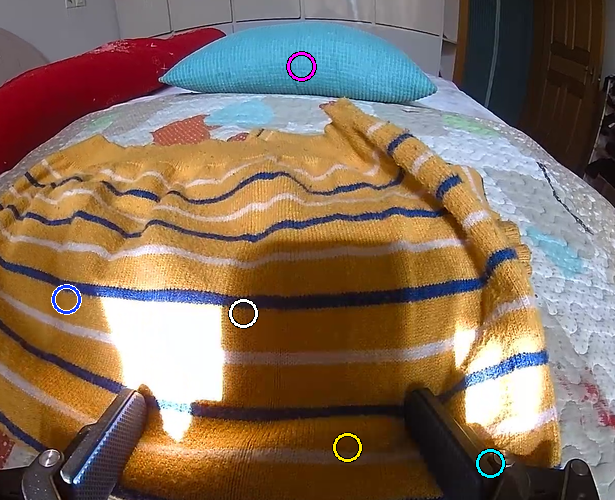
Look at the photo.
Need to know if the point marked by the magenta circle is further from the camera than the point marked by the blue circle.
yes

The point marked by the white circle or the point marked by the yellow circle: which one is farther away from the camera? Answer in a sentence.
Between the point marked by the white circle and the point marked by the yellow circle, the more distant from the lens is the point marked by the white circle.

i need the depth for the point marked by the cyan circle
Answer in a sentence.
The point marked by the cyan circle appears at a camera distance of 5.7 cm.

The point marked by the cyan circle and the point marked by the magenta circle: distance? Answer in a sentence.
The point marked by the cyan circle and the point marked by the magenta circle sit about 49.8 cm from each other.

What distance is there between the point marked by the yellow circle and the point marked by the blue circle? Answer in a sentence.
The estimated distance from the point marked by the blue circle to the point marked by the yellow circle is 13.7 cm.

